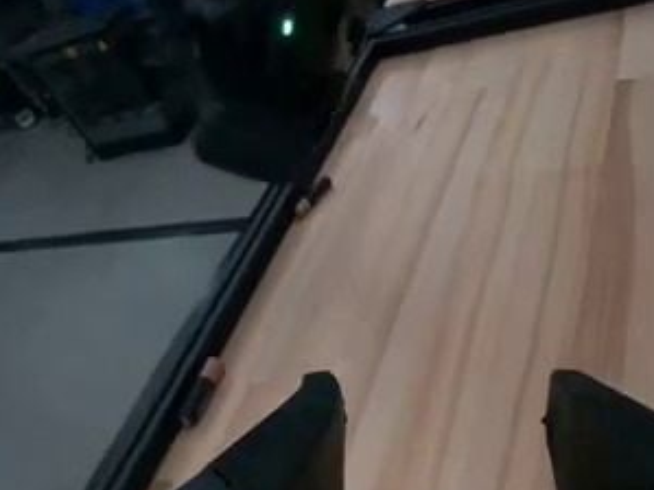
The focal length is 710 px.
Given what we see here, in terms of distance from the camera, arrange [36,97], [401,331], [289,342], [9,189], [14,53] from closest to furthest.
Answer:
[401,331] → [289,342] → [14,53] → [9,189] → [36,97]

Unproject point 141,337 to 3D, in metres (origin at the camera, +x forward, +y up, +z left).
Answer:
(2.070, -0.271, 0.534)

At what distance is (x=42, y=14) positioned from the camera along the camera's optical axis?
11.455 ft

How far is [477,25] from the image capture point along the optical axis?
0.690m

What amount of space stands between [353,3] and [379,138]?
22.7 cm

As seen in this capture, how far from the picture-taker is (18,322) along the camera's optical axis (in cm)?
242.6

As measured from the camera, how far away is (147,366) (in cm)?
195.8

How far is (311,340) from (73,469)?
1.524 m

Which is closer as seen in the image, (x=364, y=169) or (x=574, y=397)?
(x=574, y=397)

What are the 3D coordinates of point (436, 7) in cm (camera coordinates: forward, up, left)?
(74.6, 24.7, -11.5)

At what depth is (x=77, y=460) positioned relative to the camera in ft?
5.893

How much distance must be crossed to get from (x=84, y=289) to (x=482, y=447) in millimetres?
2229

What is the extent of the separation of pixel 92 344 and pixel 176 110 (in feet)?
3.628

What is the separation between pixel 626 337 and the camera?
0.371 metres

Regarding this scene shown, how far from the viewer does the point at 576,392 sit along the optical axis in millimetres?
93

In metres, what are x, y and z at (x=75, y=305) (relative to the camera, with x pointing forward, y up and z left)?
(2.360, -0.200, 0.819)

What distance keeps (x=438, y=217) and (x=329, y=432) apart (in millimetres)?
444

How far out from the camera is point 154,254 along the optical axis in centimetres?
238.3

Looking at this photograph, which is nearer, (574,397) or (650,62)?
(574,397)

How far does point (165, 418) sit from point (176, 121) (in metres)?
2.567

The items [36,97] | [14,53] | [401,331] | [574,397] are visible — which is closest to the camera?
[574,397]

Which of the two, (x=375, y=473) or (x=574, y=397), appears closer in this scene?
(x=574, y=397)

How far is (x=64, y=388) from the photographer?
2.043m
